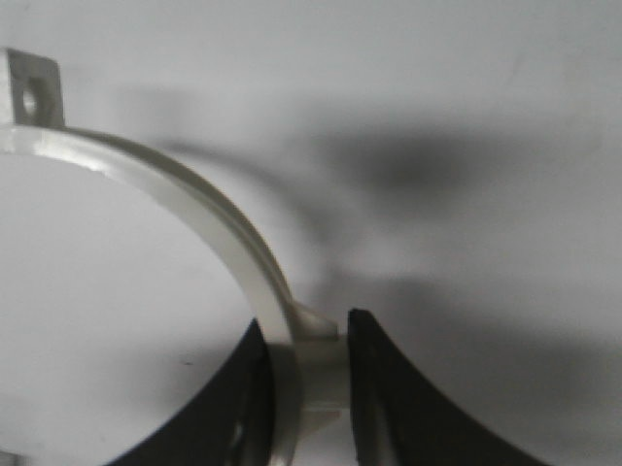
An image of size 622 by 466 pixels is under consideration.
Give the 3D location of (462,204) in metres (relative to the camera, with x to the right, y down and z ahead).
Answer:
(0.049, -0.006, 0.154)

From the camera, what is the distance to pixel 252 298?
10.1cm

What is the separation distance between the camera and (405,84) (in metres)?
0.151

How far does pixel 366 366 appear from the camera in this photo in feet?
0.288

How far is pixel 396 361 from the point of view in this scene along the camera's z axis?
0.293 feet

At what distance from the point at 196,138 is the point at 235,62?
27 mm

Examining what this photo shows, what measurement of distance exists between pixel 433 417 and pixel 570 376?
0.365ft

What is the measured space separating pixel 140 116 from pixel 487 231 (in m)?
0.117

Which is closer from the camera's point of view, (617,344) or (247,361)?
(247,361)

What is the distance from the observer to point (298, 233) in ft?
0.508

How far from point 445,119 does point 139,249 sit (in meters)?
0.107

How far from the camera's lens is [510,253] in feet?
0.507

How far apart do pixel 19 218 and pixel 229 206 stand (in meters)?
0.091

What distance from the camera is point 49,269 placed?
0.517 feet

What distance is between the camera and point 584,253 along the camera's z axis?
0.154m

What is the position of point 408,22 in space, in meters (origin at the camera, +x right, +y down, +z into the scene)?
(0.031, -0.062, 0.150)

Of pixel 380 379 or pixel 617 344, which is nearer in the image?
pixel 380 379

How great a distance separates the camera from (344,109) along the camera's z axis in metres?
0.152

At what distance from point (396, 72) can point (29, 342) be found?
0.485 feet

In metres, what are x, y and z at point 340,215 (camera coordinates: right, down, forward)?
(0.011, -0.002, 0.154)
